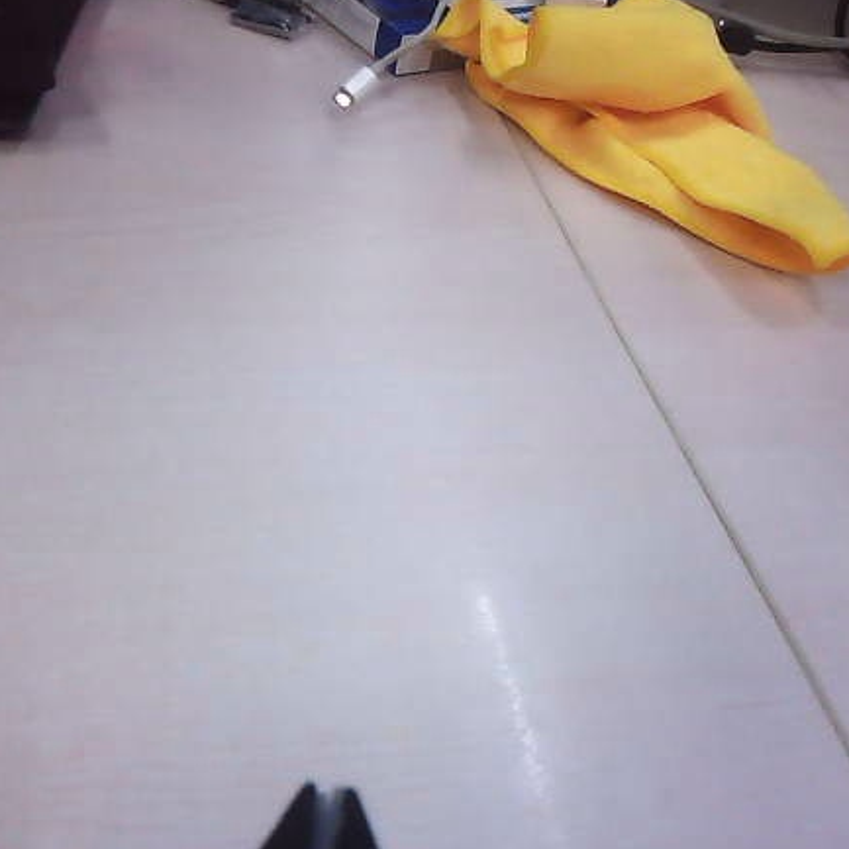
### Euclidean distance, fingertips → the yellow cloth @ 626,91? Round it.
~42cm

